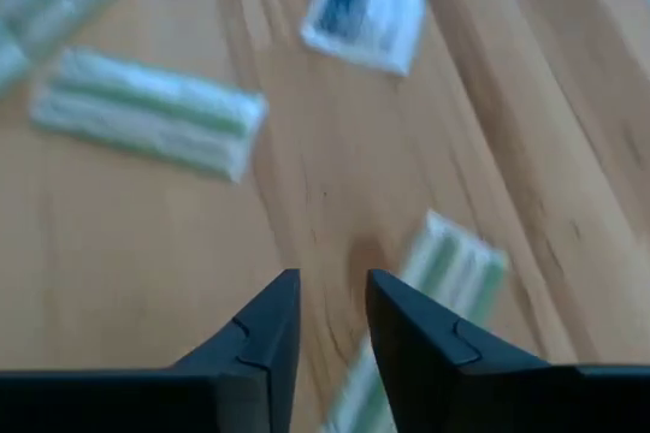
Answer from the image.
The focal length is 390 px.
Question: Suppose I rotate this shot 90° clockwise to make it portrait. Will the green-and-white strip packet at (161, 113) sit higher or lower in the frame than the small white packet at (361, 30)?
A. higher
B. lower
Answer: A. higher

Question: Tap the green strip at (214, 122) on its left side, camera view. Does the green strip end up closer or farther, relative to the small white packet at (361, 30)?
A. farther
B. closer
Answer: B. closer

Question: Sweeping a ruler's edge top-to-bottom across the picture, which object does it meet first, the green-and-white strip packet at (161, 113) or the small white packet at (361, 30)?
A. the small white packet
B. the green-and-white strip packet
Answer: A. the small white packet

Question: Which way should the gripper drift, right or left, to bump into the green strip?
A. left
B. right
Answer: A. left

